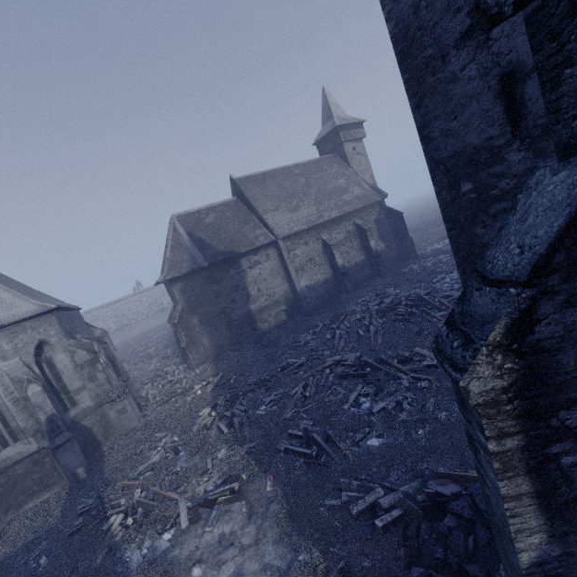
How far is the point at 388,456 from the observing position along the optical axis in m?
7.59

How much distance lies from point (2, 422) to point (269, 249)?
1796 centimetres

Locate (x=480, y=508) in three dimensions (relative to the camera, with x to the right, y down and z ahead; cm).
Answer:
(345, 393, 524)

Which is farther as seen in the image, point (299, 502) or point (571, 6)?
point (299, 502)

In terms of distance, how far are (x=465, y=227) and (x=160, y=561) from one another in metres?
10.2

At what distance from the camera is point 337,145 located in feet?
101

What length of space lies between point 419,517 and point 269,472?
4.80 metres

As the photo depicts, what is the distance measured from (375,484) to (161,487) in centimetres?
738

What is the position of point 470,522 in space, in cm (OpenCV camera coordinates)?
(325, 416, 522)

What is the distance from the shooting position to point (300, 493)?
756cm

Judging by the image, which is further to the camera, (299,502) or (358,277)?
(358,277)

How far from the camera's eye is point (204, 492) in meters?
9.34

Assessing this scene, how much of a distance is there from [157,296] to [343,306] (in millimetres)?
58899

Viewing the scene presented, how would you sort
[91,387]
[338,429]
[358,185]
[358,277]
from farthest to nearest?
[358,185]
[358,277]
[91,387]
[338,429]

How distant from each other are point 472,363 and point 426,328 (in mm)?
13147

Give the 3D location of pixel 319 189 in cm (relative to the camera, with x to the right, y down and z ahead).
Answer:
(297, -948, 2817)

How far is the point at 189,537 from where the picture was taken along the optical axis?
795 cm

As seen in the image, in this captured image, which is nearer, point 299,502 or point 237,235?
point 299,502

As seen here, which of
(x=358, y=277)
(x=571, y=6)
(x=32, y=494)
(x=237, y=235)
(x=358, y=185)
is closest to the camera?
(x=571, y=6)

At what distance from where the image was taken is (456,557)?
15.6 feet

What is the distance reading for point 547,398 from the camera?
2.07m

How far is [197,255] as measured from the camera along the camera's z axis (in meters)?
21.6

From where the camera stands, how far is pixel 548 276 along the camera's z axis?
1.89m
